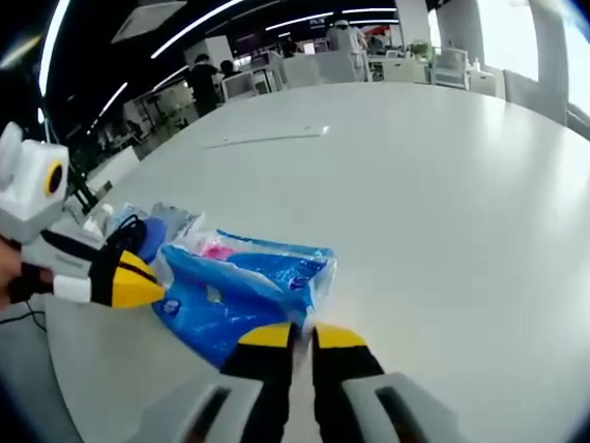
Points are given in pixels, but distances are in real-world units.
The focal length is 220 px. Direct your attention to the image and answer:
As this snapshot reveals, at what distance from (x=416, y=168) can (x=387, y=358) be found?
8.33 inches

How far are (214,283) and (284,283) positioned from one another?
0.169 feet

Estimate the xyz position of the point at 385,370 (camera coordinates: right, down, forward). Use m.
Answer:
(0.053, 0.086, 0.096)

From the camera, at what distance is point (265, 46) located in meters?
2.620

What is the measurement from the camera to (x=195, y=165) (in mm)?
404

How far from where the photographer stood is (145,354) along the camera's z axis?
0.428 feet

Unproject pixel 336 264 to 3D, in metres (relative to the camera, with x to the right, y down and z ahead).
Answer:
(0.031, 0.032, 0.159)

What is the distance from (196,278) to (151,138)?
5.619 metres

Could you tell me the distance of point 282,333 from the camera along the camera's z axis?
0.300 feet

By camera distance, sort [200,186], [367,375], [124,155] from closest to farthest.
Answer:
[367,375] < [200,186] < [124,155]

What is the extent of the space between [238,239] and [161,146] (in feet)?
2.586

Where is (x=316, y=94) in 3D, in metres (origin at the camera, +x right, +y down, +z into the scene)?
(0.068, -0.422, 0.632)

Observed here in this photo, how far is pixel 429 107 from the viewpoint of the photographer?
0.388 m

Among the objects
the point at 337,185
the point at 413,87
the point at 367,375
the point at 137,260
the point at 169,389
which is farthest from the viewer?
the point at 413,87

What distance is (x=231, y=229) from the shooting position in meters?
0.222

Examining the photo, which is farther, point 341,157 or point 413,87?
point 413,87

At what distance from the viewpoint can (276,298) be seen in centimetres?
12.5

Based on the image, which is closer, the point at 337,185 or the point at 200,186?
the point at 337,185

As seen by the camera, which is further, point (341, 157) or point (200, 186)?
point (200, 186)

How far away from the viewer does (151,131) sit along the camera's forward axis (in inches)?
165.37

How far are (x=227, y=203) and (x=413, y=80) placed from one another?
9.683 feet

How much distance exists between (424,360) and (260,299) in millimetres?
111

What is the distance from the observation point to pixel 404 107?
15.76 inches
